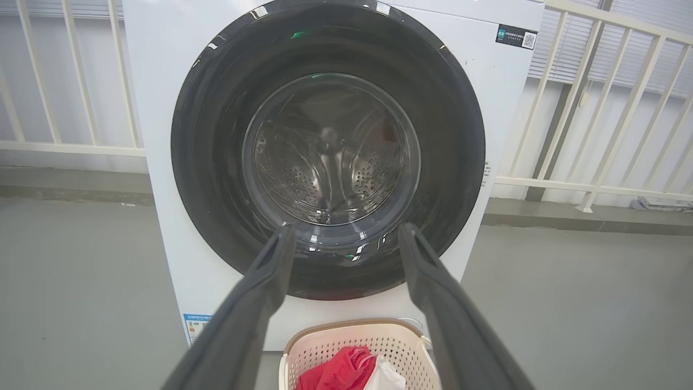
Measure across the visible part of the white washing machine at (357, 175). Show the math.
True size ≈ 57.2 cm
Opposite edges: (150, 175), (494, 175)
Size in pixels = 494 - 150 = 344 px
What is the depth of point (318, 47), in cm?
34.3
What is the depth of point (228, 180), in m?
0.42
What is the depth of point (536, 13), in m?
0.38
